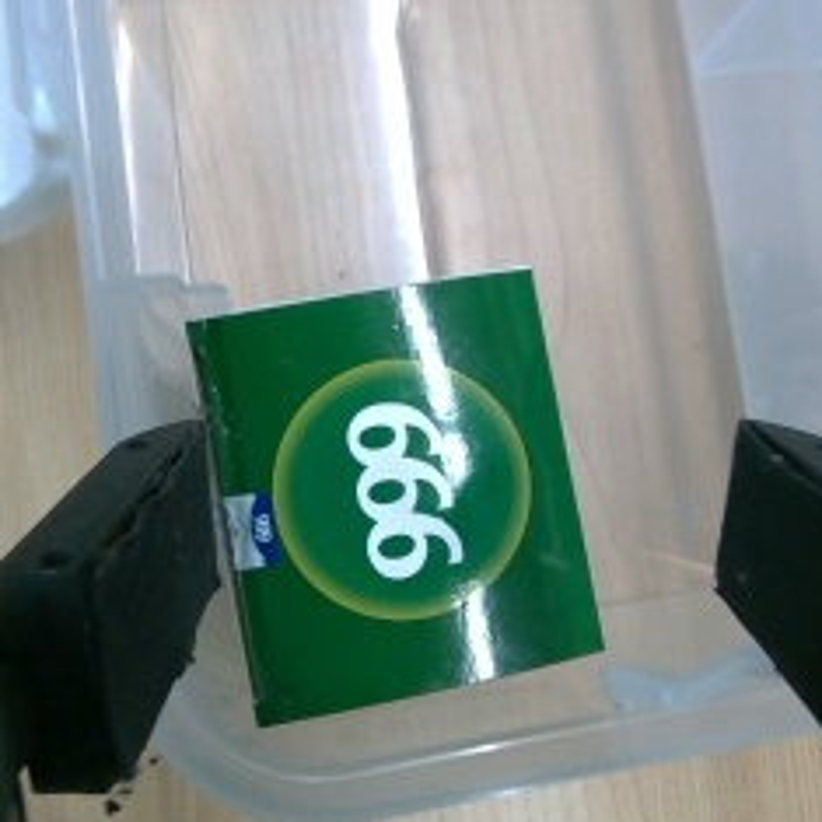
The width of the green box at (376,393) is 72mm.
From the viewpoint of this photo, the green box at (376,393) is 160mm away.
